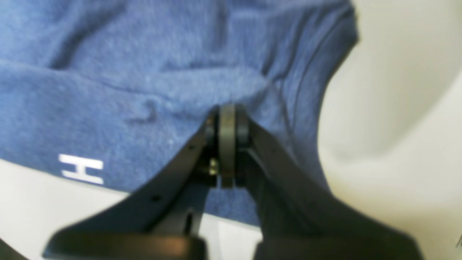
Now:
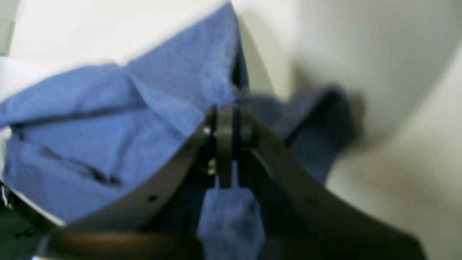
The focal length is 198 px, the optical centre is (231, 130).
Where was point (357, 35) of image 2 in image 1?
[378, 54]
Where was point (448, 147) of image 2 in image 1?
[426, 161]
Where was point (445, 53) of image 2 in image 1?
[435, 88]
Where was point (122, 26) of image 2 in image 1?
out of view
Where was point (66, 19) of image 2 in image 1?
out of view
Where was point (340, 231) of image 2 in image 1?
on the gripper
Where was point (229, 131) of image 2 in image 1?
moved
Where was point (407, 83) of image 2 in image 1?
[408, 105]
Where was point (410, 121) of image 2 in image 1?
[406, 137]
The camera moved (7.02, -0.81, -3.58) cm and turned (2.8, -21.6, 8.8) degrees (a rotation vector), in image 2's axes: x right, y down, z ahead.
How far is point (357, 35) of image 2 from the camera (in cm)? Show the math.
In image 1: (378, 54)
Lens distortion: small
Without the rotation = (378, 54) rotated by (-2.8, 21.6, -8.8) degrees = (518, -7)
Parallax in x = 518 - 357 = 161 px
Pixels from centre = 518 - 231 = 287 px
Depth = (focal length · move right - pixels from centre · move ahead) / parallax = (198 · 7.02 - 287 · (-3.58)) / 161 = (1389.96 - (-1027.46)) / 161 = 2417.42 / 161 = 15.0 cm
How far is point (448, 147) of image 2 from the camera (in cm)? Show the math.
In image 1: (426, 161)
Lens distortion: small
Without the rotation = (426, 161) rotated by (-2.8, 21.6, -8.8) degrees = (690, 136)
Parallax in x = 690 - 448 = 242 px
Pixels from centre = 690 - 231 = 459 px
Depth = (focal length · move right - pixels from centre · move ahead) / parallax = (198 · 7.02 - 459 · (-3.58)) / 242 = (1389.96 - (-1643.22)) / 242 = 3033.18 / 242 = 12.5 cm
